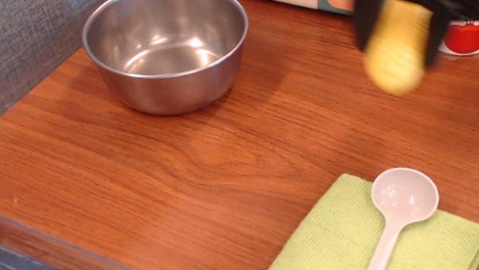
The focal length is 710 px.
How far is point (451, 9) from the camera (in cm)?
38.8
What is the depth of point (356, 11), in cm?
41.6
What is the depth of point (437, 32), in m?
0.401
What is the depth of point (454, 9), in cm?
38.7
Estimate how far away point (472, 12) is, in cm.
39.4
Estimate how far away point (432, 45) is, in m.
0.409
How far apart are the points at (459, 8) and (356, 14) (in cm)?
6.2
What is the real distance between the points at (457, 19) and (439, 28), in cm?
1.2
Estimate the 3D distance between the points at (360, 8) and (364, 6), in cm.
0.4
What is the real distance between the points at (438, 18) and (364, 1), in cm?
4.4
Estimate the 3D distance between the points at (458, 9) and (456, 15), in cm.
0.4
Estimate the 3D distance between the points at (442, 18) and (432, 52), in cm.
2.5
